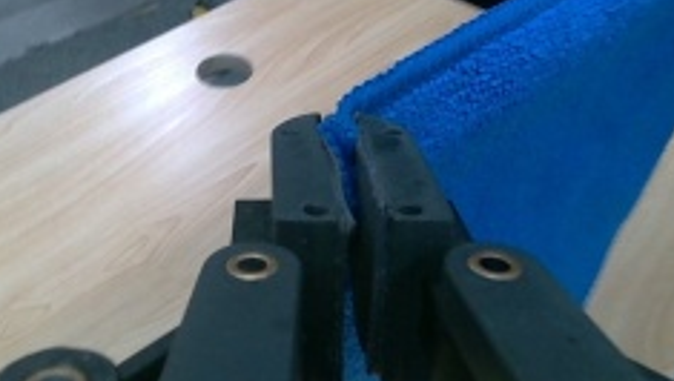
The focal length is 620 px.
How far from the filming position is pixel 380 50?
1.872ft

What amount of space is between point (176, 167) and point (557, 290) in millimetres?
405

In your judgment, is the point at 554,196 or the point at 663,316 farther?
the point at 663,316

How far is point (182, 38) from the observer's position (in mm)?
562

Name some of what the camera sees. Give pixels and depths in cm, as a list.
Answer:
- folded blue cloth [540,95]: 13.9 cm

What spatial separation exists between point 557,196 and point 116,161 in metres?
0.35

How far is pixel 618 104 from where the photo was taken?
0.17 metres

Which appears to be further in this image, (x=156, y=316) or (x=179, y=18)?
(x=179, y=18)

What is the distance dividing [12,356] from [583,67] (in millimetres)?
330

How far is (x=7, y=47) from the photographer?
1.47 metres

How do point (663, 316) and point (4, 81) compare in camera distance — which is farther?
point (4, 81)

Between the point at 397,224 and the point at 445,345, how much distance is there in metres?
0.01

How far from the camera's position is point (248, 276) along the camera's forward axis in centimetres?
7.0

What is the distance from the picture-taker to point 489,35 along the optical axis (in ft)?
0.43

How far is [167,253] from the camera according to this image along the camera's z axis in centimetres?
39.7

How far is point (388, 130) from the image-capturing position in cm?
10.2

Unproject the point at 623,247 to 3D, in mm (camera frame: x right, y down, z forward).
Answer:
(186, 36, 433)

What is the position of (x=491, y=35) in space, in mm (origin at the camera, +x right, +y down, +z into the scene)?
(32, -32, 131)
